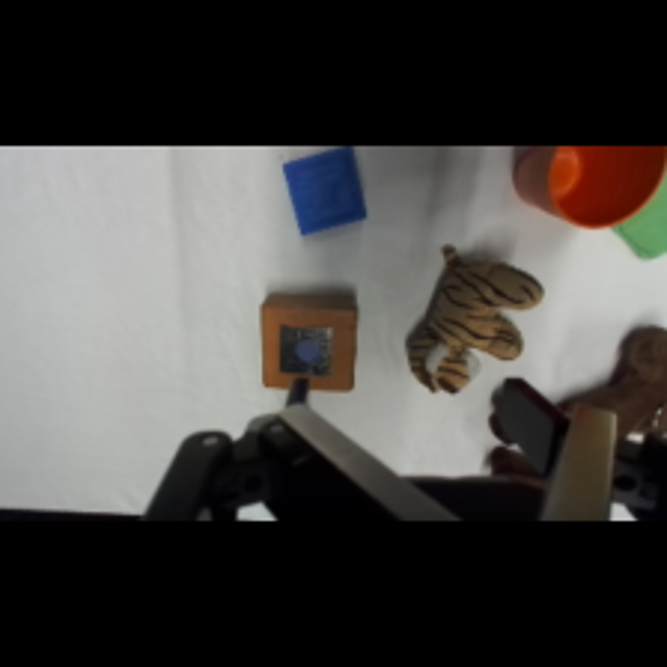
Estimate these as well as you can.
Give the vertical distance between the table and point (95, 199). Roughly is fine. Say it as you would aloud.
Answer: zero millimetres
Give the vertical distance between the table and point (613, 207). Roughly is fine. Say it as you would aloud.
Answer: fifty-six millimetres
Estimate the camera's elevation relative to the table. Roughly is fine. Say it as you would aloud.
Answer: three hundred forty-eight millimetres
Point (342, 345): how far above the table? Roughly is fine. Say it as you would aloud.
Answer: thirty-six millimetres
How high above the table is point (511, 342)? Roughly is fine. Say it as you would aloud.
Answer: sixty-six millimetres
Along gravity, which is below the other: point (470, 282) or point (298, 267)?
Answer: point (298, 267)
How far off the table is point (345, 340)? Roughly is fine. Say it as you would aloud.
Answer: thirty-six millimetres
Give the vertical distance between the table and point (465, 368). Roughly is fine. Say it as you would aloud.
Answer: forty-six millimetres
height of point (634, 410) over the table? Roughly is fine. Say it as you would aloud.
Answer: thirty-one millimetres
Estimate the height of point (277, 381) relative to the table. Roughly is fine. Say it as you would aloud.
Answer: thirty-seven millimetres
